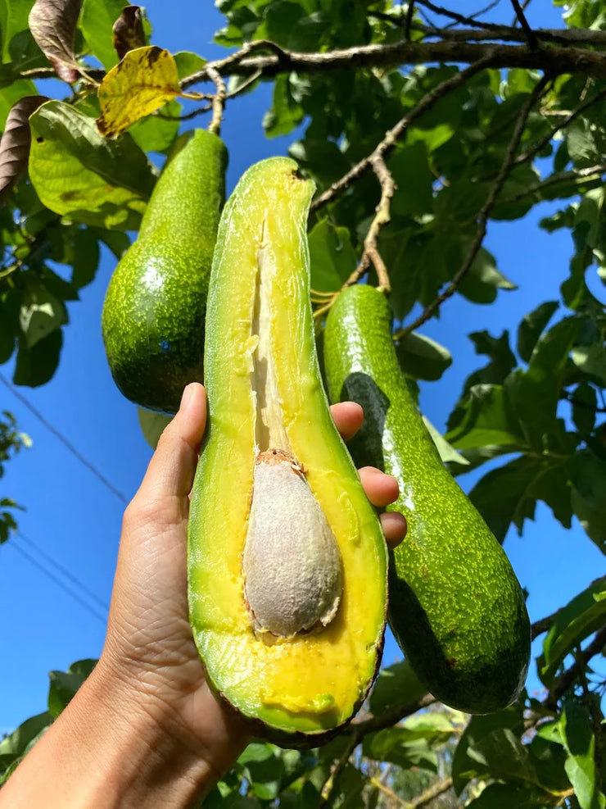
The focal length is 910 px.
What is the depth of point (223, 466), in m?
0.43
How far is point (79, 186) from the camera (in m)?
0.57
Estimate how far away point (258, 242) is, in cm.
49.0
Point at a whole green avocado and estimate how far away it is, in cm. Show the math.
Position in the image: (441, 520)
Opposite edges: (343, 291), (494, 707)
Size in pixels = √((494 − 343)² + (707 − 291)²) = 443 px
True size ≈ 21.5 cm
Distance from the camera = focal length × true size ÷ size in pixels = 910 × 21.5 ÷ 443 = 44.2 cm
